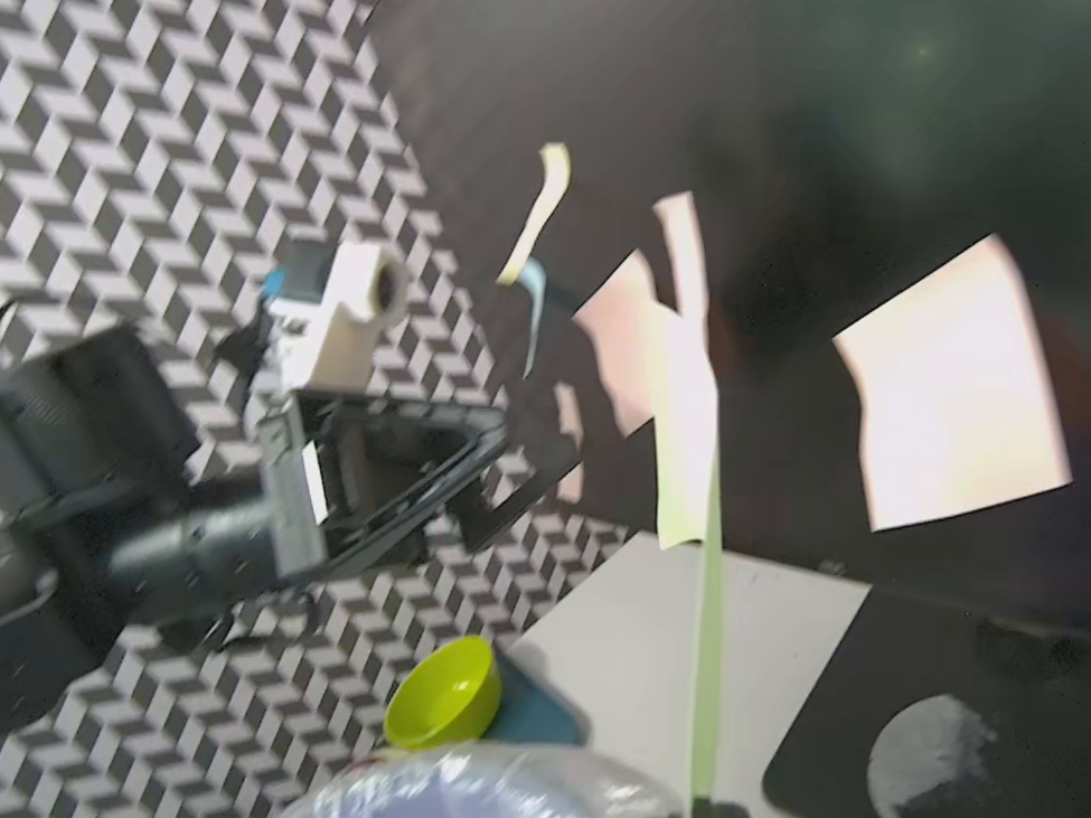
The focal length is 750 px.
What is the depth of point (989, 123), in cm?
21.4
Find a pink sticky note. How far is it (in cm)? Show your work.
Location: (940, 330)
Opposite edges: (862, 403), (1042, 358)
Apparent span = sqrt((1042 - 862)^2 + (403 - 358)^2) = 186 px
True span ≈ 6.8 cm
Distance = focal length * true span / apparent span = 750 * 6.8 / 186 = 27.4 cm
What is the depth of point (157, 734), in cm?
66.1
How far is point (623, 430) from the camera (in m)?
0.43
